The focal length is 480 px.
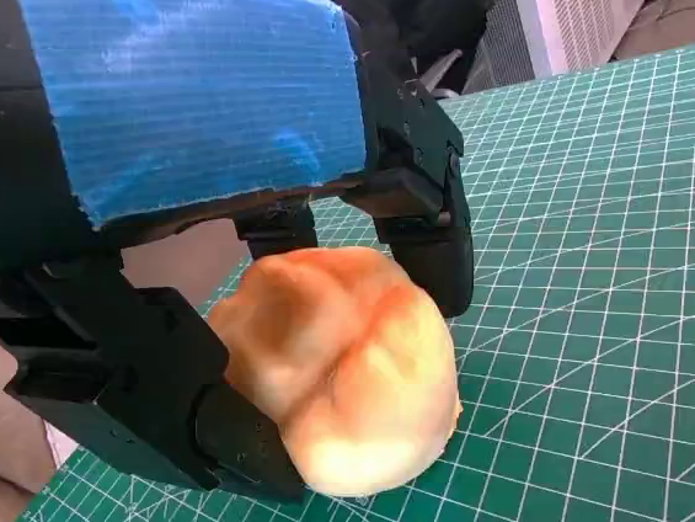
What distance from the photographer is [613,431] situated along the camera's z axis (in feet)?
0.391

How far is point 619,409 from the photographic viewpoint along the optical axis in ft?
0.402

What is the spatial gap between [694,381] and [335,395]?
0.091 metres

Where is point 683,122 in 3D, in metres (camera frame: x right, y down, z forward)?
(0.142, -0.059, 0.201)

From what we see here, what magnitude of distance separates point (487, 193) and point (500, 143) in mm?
46

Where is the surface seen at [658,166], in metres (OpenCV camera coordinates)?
(0.122, -0.037, 0.187)

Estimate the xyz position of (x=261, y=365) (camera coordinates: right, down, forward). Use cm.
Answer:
(-2.1, 2.6, 12.0)

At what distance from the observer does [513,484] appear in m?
0.120

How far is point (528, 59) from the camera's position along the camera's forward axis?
1.478m

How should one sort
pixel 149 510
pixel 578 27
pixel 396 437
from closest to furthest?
pixel 396 437
pixel 149 510
pixel 578 27

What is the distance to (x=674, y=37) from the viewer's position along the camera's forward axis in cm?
171.2

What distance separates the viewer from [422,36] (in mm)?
1022

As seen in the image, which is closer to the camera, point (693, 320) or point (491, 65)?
point (693, 320)

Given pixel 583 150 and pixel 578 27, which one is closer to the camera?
pixel 583 150

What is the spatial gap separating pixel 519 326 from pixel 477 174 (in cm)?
10.6

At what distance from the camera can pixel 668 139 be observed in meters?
0.196

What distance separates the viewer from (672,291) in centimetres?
14.2

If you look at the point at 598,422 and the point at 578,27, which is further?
the point at 578,27

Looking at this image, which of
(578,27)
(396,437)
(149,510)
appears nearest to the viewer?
(396,437)

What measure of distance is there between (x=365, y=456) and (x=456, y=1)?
1.099 metres

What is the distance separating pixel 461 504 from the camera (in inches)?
4.80

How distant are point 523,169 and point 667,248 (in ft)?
0.276

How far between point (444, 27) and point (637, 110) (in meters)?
0.946
